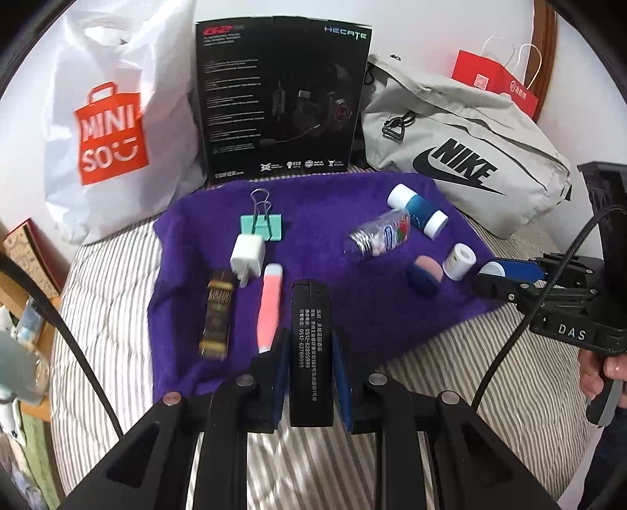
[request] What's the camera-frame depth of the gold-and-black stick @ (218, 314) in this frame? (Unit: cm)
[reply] 18.2
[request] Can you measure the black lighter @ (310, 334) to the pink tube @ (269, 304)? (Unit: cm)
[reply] 8.0
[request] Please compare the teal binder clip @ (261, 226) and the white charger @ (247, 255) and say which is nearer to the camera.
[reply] white charger
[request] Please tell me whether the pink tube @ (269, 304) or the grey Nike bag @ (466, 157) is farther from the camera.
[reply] grey Nike bag
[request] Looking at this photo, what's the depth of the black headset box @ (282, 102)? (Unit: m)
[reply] 0.241
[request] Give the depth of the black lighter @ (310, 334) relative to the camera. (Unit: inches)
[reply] 4.6
